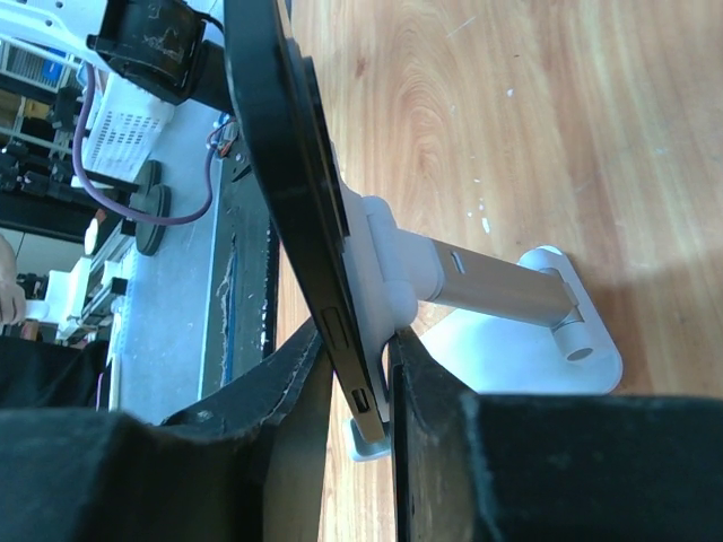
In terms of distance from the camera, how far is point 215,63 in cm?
48.4

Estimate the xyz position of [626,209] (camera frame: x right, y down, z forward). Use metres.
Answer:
(0.104, -0.024, 0.185)

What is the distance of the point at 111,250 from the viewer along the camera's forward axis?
94.1 cm

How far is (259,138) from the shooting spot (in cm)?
7.4

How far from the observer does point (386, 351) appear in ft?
0.425

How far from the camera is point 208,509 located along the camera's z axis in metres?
0.055

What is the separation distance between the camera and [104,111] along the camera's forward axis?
0.804m

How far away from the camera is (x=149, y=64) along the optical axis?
0.439 meters

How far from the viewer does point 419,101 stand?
305 millimetres

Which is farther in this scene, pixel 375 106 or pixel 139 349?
pixel 139 349

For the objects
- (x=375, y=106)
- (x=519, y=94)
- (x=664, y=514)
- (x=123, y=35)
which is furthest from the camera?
(x=123, y=35)

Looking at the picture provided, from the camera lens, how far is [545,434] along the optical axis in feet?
0.105

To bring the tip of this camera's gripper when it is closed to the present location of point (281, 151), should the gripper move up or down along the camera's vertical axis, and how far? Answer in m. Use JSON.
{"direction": "up", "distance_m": 0.035}

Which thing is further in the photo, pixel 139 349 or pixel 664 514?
pixel 139 349

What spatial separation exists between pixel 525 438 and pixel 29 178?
0.792 metres

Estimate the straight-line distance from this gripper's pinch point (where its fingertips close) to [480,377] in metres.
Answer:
0.093

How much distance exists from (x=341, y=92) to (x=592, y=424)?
0.391 meters

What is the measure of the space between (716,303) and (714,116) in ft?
0.220

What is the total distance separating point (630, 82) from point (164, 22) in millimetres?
405

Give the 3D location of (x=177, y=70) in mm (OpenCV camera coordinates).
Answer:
(-171, -187, 455)

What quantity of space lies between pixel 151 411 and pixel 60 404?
2.026ft

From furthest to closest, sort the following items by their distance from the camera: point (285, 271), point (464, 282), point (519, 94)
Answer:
point (285, 271) → point (519, 94) → point (464, 282)

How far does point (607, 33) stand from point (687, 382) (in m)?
0.150

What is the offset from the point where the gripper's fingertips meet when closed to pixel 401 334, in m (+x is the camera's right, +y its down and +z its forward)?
(0.010, -0.001, -0.026)

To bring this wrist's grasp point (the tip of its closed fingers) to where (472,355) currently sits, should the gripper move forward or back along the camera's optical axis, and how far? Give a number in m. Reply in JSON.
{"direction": "forward", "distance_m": 0.076}

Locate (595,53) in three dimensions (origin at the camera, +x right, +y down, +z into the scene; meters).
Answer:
(0.104, -0.097, 0.210)

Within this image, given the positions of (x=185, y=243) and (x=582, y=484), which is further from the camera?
(x=185, y=243)
